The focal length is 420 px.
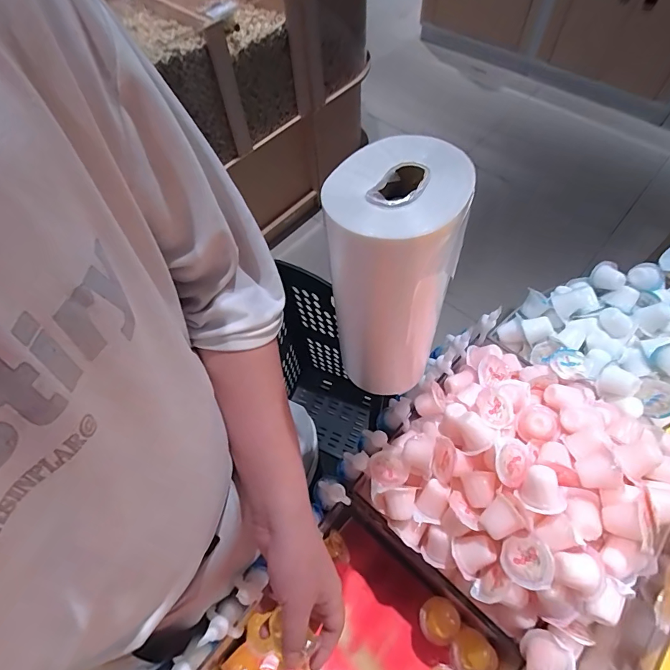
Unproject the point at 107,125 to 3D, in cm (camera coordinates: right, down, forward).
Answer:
(-13.1, -12.1, 24.0)

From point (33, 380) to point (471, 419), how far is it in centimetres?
41.9

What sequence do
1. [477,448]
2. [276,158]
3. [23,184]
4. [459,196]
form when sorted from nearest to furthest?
[23,184] < [459,196] < [477,448] < [276,158]

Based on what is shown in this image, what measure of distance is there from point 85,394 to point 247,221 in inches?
7.87

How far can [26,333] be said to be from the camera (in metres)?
0.20

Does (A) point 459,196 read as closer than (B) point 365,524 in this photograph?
Yes

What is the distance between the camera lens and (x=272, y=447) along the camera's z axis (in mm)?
370

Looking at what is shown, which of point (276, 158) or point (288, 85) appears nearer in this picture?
point (288, 85)

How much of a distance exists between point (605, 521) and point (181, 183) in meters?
0.49

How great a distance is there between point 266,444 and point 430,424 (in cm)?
25.8

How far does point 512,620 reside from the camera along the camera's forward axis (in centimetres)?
43.9

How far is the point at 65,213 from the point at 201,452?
196mm

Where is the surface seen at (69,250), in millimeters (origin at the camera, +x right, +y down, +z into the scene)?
(-136, -43, 213)

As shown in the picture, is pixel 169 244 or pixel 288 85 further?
pixel 288 85

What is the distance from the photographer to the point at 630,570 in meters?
0.40

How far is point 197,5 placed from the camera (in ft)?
5.01

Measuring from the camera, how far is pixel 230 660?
51.3cm

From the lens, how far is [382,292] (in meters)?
0.35

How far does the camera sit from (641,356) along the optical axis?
569mm

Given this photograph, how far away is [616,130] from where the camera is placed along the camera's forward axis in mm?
2271

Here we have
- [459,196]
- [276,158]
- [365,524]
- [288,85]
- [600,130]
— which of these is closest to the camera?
[459,196]

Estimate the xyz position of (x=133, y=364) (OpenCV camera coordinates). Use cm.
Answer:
(-12.4, 1.8, 25.6)

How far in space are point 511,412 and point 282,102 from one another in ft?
4.88
